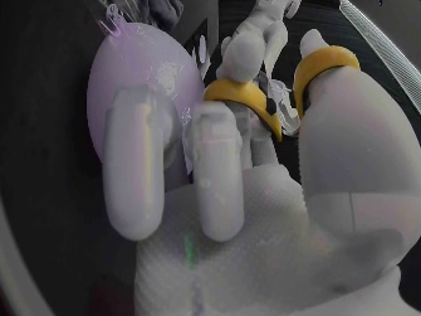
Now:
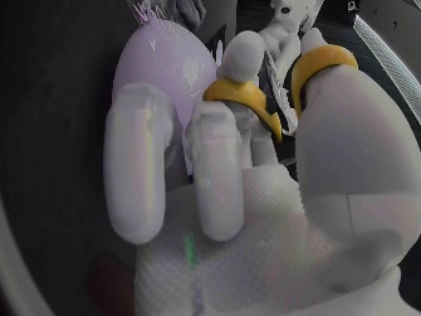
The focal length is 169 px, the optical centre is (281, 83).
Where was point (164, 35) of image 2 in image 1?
[135, 41]
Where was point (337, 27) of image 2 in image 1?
[323, 9]
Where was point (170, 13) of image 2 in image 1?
[141, 14]
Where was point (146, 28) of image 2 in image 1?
[114, 36]
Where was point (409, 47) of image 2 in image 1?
[396, 24]
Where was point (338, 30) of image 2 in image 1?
[324, 13]
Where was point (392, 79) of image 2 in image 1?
[381, 57]
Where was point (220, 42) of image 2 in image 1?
[202, 37]
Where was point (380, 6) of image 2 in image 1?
out of view
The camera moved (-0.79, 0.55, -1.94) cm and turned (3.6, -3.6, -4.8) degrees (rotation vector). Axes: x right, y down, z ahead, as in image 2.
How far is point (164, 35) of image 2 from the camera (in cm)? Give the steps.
Same point in image 1: (135, 41)
Lens distortion: too large to triangulate
Depth by eye ≈ 16.0 cm
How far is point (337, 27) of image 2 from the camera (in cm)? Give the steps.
Same point in image 1: (323, 9)
Lens distortion: too large to triangulate
Depth by eye ≈ 280.9 cm
